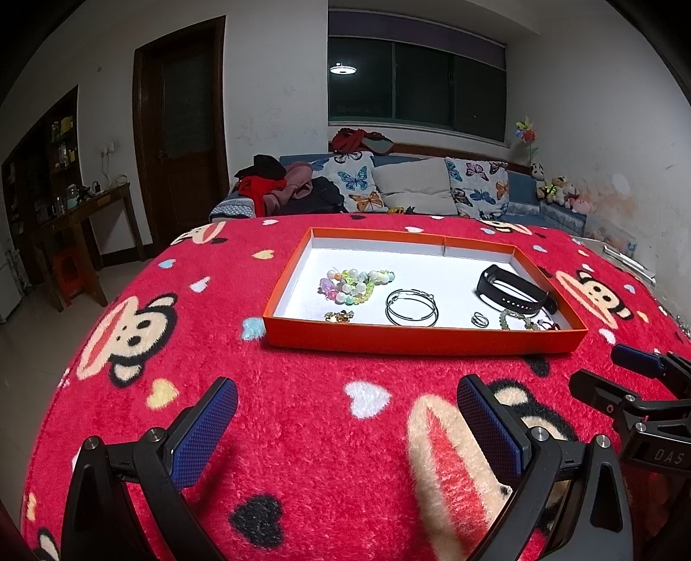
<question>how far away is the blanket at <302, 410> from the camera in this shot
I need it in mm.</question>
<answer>163</answer>
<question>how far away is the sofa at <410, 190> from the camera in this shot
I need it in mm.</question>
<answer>1694</answer>
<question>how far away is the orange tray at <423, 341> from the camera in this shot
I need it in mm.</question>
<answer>191</answer>
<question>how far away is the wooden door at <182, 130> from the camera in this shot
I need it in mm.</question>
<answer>1596</answer>
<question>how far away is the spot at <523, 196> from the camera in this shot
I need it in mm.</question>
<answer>1827</answer>
